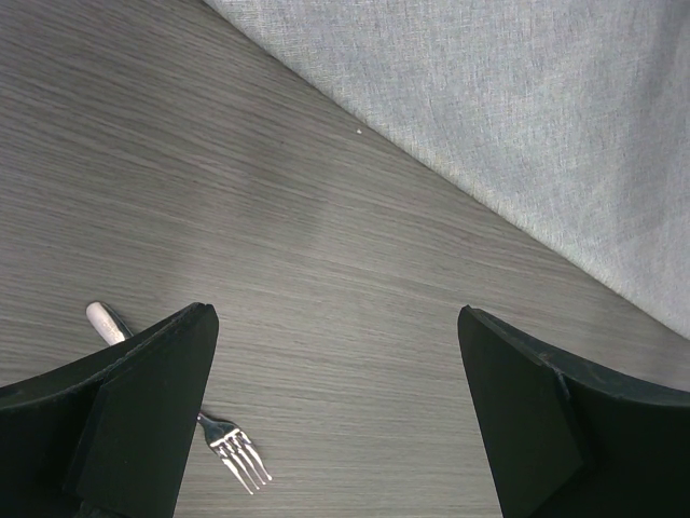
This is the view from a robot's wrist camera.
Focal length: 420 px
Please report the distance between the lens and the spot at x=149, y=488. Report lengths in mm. 97 mm.
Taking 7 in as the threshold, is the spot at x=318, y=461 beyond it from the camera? Yes.
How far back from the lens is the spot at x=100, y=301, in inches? 9.5 in.
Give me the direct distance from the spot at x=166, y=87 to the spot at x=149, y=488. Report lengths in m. 0.200 m.
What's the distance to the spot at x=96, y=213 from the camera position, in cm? 22.9 cm.
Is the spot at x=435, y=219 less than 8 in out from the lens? No.
